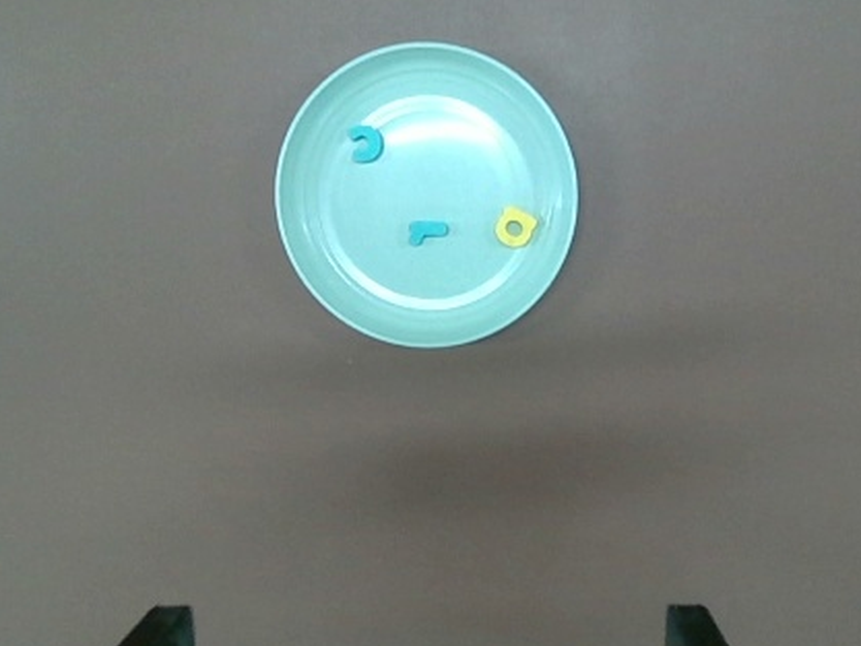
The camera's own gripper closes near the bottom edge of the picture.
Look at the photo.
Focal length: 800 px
Input: How far off are the gripper fingertips from the green plate at pixel (x=424, y=176) in inches? Format: JSON
Output: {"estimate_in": 16.1}
